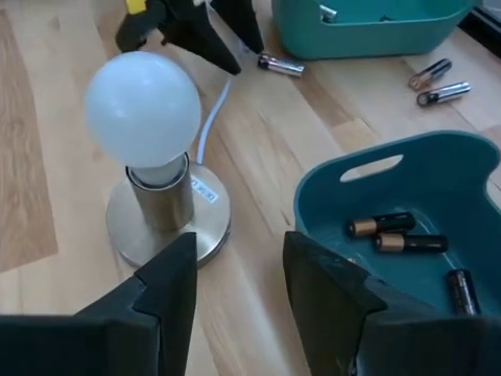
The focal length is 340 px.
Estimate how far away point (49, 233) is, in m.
0.28
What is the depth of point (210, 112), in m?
0.34
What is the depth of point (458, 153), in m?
0.22
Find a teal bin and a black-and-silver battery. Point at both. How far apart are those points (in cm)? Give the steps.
Teal bin: at (432, 187), depth ≈ 24.8 cm
Black-and-silver battery: at (455, 90), depth ≈ 32.9 cm
Gap in the image plane ≈ 12.4 cm
Depth gap = 32.9 - 24.8 = 8.1 cm
Distance = √(gap in the image plane² + depth gap²) = √(12.4² + 8.1²) = 14.8 cm
